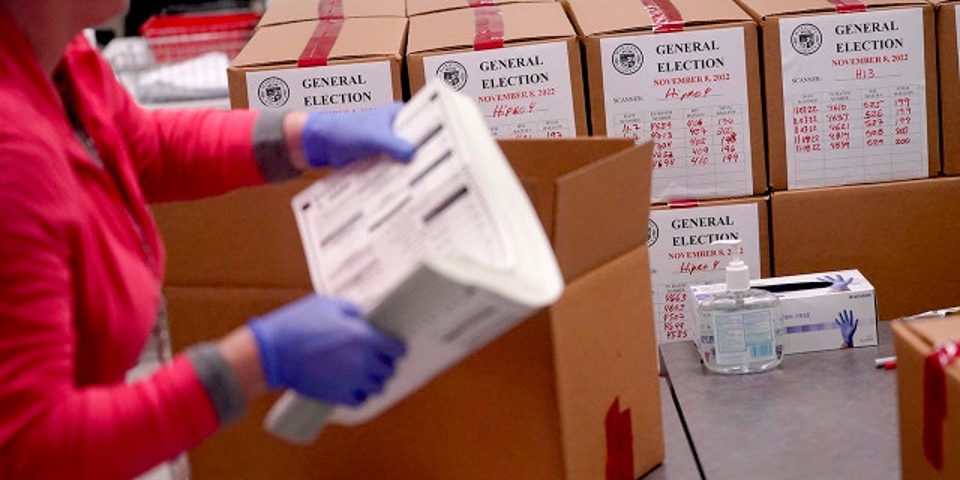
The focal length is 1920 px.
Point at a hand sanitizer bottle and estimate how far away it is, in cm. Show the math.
Pixel: (740, 323)
Edge pixels: (732, 240), (744, 372)
Size in pixels = sqrt((744 - 732)^2 + (372 - 240)^2) = 133 px
Physical size: about 17.6 cm
Distance from the camera = focal length * physical size / size in pixels = 1920 * 17.6 / 133 = 254.1 cm
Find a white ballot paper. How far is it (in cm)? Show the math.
Pixel: (425, 248)
Edge pixels: (311, 440), (482, 116)
Size in pixels = sqrt((482 - 311)^2 + (440 - 116)^2) = 366 px
Physical size: about 36.2 cm
Distance from the camera = focal length * physical size / size in pixels = 1920 * 36.2 / 366 = 189.9 cm
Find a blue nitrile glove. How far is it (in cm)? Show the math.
Pixel: (324, 350)
Edge pixels: (251, 329), (392, 368)
Size in pixels = sqrt((392 - 251)^2 + (368 - 329)^2) = 146 px
Physical size: about 14.1 cm
Distance from the camera = focal length * physical size / size in pixels = 1920 * 14.1 / 146 = 185.4 cm
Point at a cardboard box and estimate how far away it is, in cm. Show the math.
Pixel: (816, 308)
Edge pixels: (690, 290), (876, 318)
Size in pixels = sqrt((876 - 690)^2 + (318 - 290)^2) = 188 px
Physical size: about 25.5 cm
Distance from the camera = focal length * physical size / size in pixels = 1920 * 25.5 / 188 = 260.4 cm
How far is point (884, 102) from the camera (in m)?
2.831
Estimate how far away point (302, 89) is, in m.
2.811
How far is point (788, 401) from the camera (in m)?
2.443
